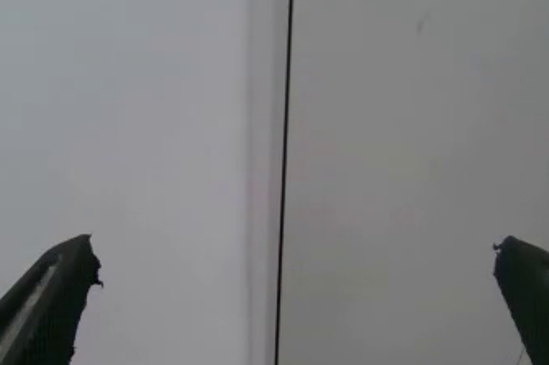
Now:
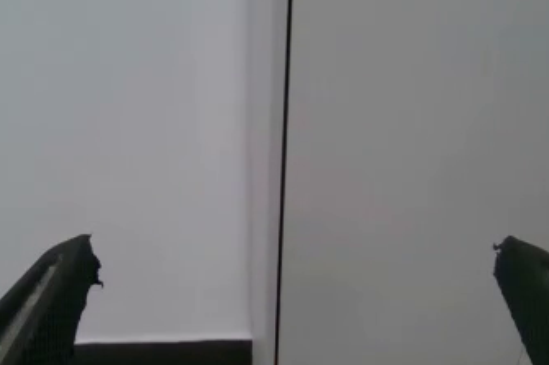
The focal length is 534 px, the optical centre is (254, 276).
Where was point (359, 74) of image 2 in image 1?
[346, 237]
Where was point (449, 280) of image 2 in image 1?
out of view
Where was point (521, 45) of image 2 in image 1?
[480, 213]
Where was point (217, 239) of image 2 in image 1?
[220, 308]
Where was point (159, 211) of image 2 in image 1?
[168, 285]
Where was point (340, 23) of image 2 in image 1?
[329, 202]
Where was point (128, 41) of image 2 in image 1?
[143, 146]
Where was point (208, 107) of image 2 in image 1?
[214, 199]
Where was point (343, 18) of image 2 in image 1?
[332, 199]
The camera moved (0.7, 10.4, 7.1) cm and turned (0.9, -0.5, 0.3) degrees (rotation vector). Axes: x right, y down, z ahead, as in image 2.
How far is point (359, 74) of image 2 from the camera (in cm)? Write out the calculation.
Match in image 1: (346, 237)
Lens distortion: small
With the camera's turn undone = (346, 237) rotated by (-0.9, 0.5, -0.3) degrees = (351, 245)
Parallax in y = 245 - 74 = 171 px
Pixels from centre = 245 - 276 = -31 px
Depth = (focal length * move down - pixels from centre * move ahead) / parallax = (534 * 10.4 - (-31) * 7.1) / 171 = (5553.6 - (-220.1)) / 171 = 5773.7 / 171 = 33.8 cm
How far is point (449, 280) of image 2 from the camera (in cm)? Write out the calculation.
Match in image 1: out of view, so can't triangulate
Depth: about 44.3 cm
